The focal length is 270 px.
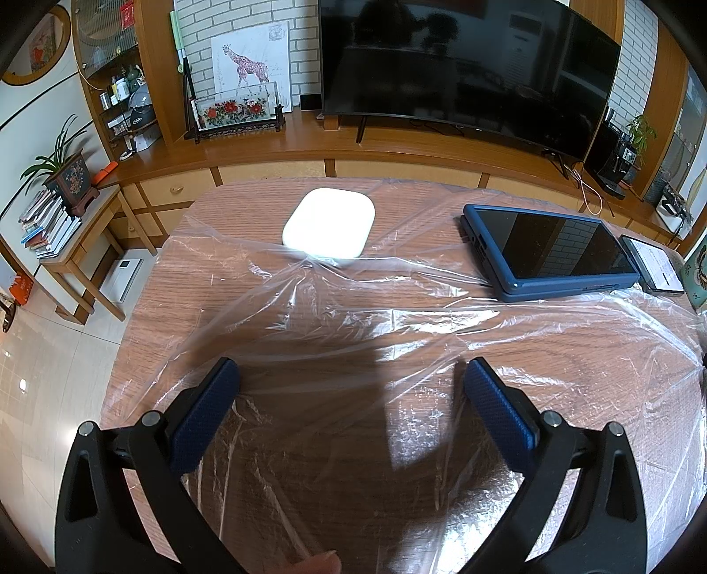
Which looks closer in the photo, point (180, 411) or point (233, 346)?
point (180, 411)

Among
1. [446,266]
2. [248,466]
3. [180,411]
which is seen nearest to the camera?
[180,411]

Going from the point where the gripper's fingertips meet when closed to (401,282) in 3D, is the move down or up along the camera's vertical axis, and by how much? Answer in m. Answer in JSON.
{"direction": "up", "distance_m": 0.038}

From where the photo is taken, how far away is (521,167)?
2.764ft

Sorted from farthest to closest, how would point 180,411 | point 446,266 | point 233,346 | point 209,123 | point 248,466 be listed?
point 209,123, point 446,266, point 233,346, point 248,466, point 180,411

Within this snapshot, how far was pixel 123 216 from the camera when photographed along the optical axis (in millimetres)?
1040

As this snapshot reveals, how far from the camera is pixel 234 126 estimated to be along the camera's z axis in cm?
94.1

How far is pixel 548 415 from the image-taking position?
2.39 inches

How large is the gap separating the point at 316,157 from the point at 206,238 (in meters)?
0.843

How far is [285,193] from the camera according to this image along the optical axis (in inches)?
7.08

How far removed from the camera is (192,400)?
0.239 feet

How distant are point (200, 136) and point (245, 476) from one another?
1344 millimetres

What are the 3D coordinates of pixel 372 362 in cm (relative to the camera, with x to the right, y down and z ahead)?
(0.9, 3.2, 11.4)

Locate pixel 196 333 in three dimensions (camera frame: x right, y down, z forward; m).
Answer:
(-0.077, 0.022, 0.118)

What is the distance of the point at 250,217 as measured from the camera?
164 mm

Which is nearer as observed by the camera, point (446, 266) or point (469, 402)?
point (469, 402)

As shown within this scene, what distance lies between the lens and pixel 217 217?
0.541 feet

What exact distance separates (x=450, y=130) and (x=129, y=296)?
1781mm

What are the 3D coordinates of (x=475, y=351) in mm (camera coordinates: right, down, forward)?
(59, 30, 116)

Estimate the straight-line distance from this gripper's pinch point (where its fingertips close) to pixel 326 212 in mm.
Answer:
78

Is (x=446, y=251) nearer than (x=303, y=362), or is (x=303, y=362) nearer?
(x=303, y=362)

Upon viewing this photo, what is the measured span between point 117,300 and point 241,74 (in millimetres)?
1327

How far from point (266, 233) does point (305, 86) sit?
1.346 metres

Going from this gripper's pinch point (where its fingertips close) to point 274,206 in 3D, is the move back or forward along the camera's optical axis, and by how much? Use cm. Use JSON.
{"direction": "forward", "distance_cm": 4.0}

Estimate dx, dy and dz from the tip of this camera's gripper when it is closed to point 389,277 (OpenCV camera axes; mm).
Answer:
(20, -40, 8)

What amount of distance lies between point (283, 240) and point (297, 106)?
1.365m

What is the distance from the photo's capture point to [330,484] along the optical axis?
0.084 metres
